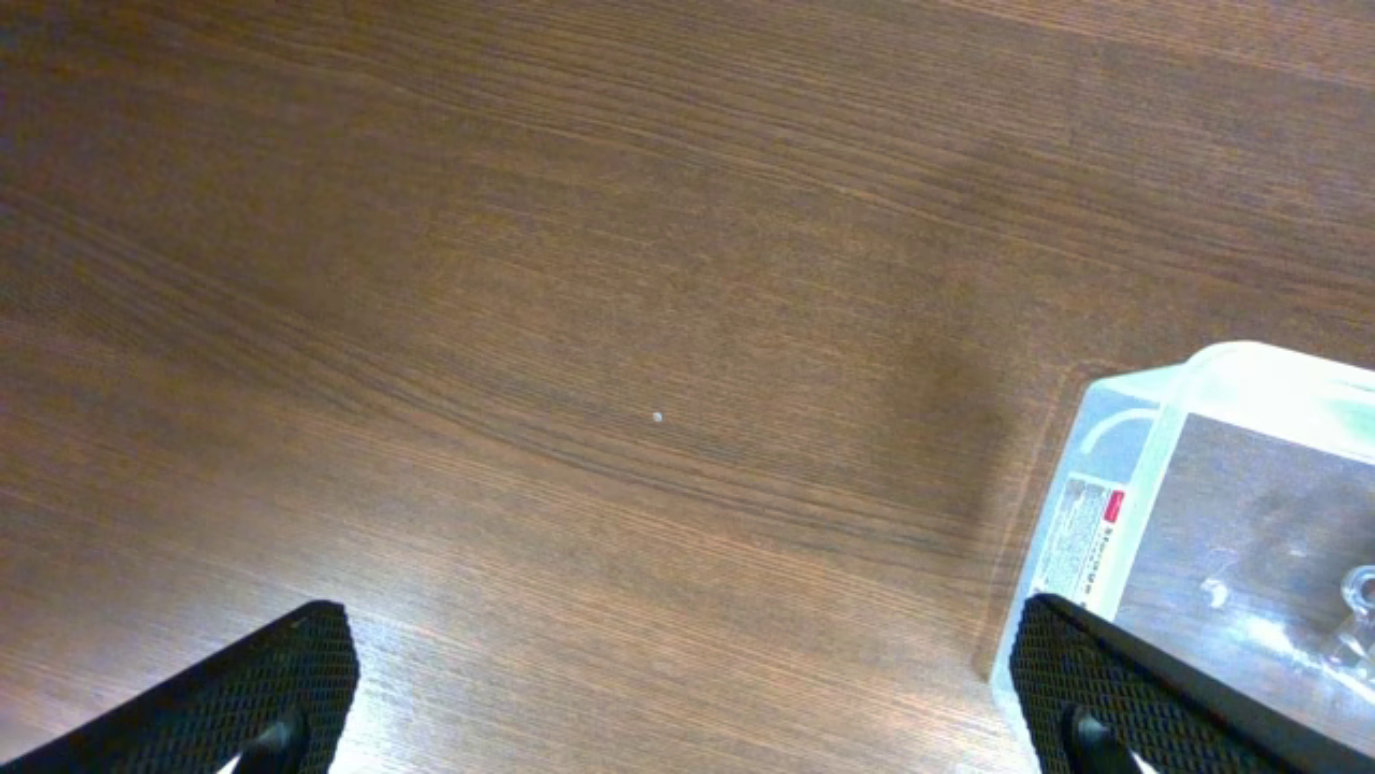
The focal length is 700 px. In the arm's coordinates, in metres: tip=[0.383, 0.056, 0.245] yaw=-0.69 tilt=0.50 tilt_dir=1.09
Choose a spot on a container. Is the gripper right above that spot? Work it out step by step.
Container: pixel (1206, 536)
Going straight down, the gripper lands at: (744, 472)
Error right in the picture ~ 0.217 m
Error up in the picture ~ -0.026 m
Picture right, in the arm's axes = (cos(yaw), sin(yaw)) = (cos(-0.69), sin(-0.69)) = (0.771, -0.637)
Picture up, in the arm's axes = (-sin(yaw), cos(yaw)) = (0.637, 0.771)
Move = error right * picture right + error up * picture up = 0.217 * (0.771, -0.637) + (-0.026) * (0.637, 0.771) = (0.151, -0.158) m
New position = tip + move = (0.383, 0.056) + (0.151, -0.158) = (0.534, -0.102) m
Length of the move = sqrt(0.151**2 + (-0.158)**2) = 0.219 m
Lined up (within 0.02 m)? 0.219 >= 0.02, so no
